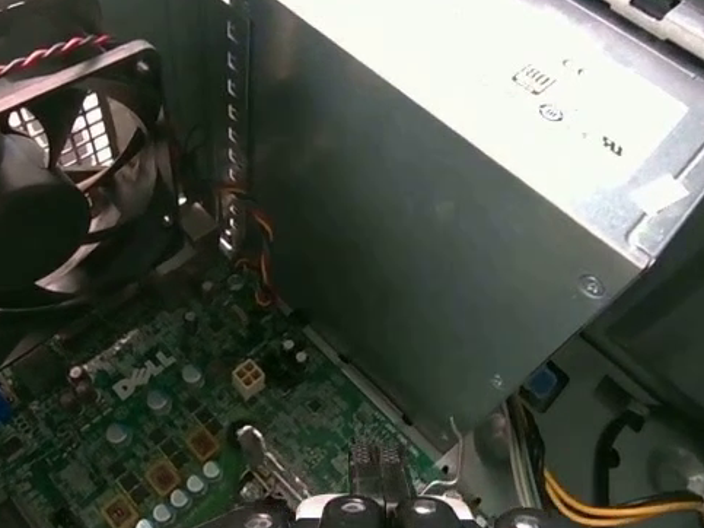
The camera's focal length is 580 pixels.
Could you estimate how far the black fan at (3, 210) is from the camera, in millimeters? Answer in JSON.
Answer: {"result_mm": 143}
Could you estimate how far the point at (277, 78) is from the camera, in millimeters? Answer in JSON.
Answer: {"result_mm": 179}
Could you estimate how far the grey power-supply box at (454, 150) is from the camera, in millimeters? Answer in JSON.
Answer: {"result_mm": 144}
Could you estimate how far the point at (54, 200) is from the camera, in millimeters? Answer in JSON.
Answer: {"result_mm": 152}
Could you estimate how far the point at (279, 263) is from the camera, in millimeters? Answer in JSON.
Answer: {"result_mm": 261}
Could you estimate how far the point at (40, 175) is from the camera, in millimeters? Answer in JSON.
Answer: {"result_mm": 148}
